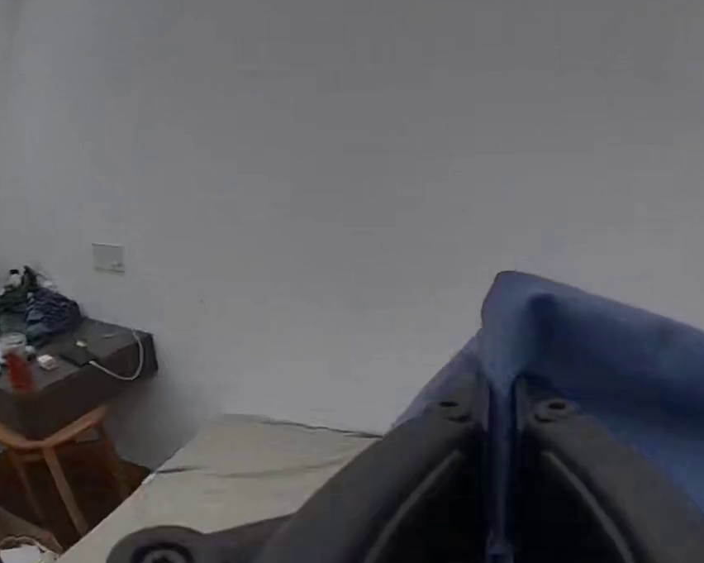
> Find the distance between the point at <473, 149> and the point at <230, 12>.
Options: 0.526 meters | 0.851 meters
0.851 meters
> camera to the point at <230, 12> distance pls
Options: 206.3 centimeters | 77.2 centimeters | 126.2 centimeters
126.2 centimeters
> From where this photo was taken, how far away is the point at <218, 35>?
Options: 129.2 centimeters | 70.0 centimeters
129.2 centimeters
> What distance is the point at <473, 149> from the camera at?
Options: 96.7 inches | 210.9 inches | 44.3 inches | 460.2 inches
44.3 inches
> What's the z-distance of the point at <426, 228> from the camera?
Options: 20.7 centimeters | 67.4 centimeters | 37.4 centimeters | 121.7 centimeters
121.7 centimeters
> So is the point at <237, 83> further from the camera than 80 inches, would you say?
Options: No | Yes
No
